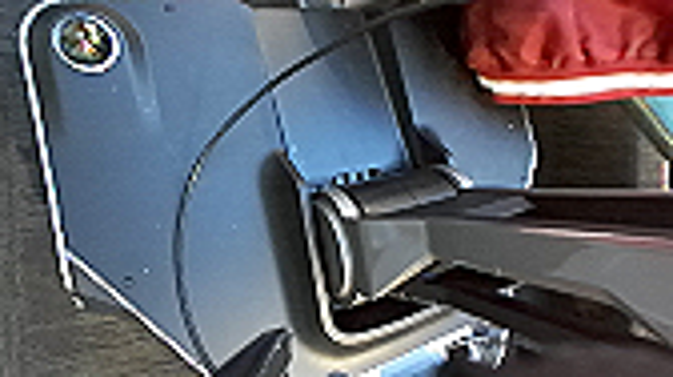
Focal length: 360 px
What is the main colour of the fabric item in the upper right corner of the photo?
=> The fabric item is mainly red.
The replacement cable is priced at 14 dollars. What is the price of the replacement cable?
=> The replacement cable is priced at 14 dollars.
Is the spot at pixel (566, 46) less than 200 mm from the camera?
=> No.
Which of these two is further from the camera: the spot at (654, 106), the spot at (658, 26)?
=> The spot at (654, 106).
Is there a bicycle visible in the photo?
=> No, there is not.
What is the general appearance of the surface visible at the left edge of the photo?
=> A dark, greyish-brown surface.
